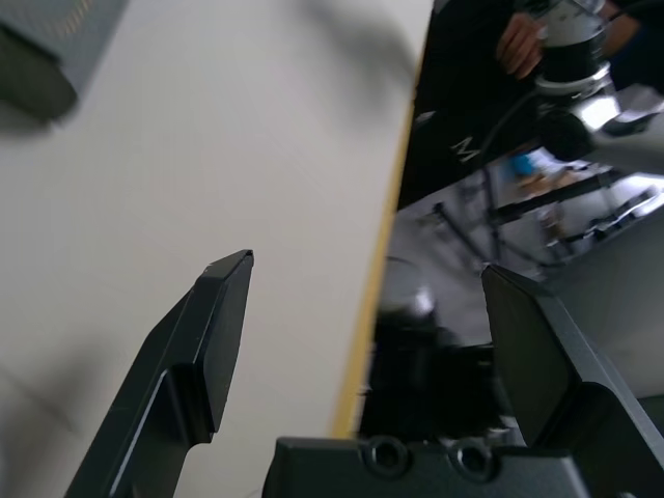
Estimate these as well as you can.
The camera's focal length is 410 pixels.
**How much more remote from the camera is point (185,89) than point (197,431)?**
10.7 cm.

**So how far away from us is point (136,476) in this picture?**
6.4 cm.

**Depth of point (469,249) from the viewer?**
211.0 cm.

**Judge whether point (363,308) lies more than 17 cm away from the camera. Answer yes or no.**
Yes.

